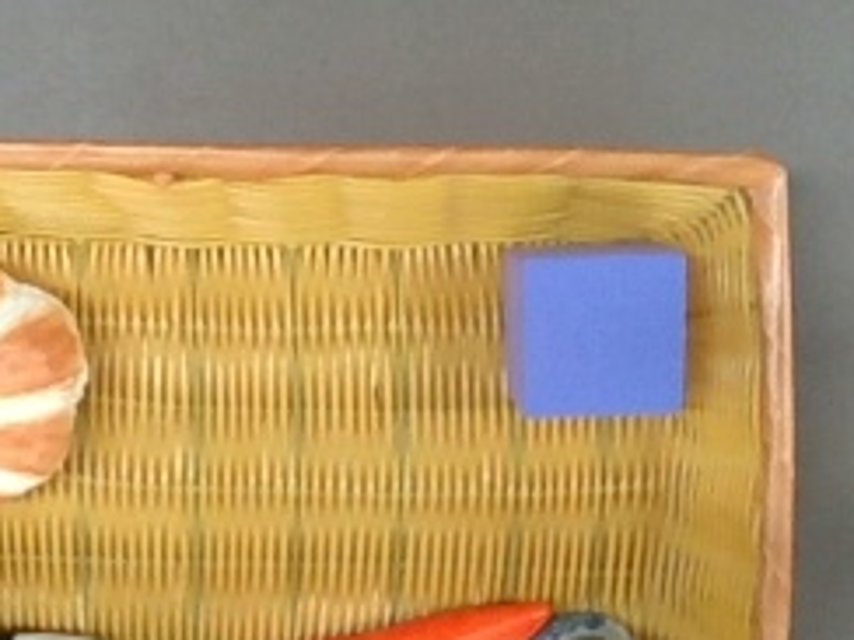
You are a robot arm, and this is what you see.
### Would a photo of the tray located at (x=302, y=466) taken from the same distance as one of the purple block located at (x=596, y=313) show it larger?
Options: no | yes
yes

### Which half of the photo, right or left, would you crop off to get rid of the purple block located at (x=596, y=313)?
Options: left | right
right

